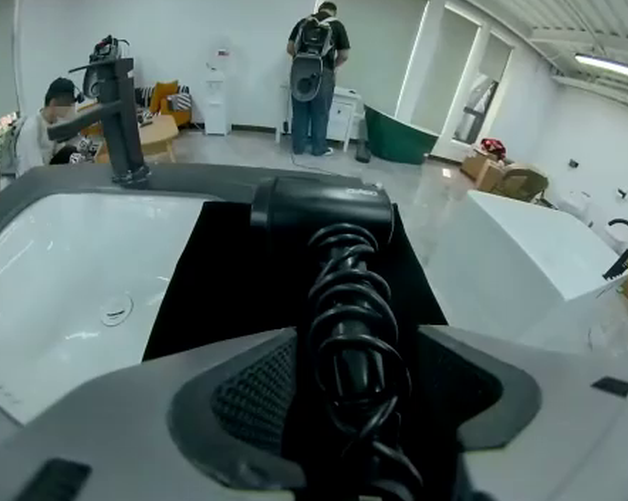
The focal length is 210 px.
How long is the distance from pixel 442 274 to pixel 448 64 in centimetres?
360.8

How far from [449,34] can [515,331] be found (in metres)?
4.109

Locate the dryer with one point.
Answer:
[337,281]

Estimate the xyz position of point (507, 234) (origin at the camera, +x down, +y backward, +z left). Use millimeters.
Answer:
(-47, -666, -802)

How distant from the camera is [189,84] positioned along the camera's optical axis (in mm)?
2439

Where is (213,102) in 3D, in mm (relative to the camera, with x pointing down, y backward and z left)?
(-1921, -2461, 1441)

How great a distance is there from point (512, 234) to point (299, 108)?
234.1cm

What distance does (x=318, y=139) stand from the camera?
2358 millimetres

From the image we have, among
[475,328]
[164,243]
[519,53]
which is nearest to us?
[164,243]

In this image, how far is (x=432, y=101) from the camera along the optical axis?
272.0 cm

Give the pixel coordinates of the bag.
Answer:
(218,267)

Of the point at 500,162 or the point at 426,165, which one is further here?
the point at 426,165

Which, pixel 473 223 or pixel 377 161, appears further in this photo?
pixel 377 161

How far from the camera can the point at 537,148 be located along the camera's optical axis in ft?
9.116

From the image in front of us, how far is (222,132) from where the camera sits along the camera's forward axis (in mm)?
2773

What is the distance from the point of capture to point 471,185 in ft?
8.969

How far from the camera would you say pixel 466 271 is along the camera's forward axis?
3.082 feet

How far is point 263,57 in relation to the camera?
226.6cm

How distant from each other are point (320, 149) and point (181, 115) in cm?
208.4
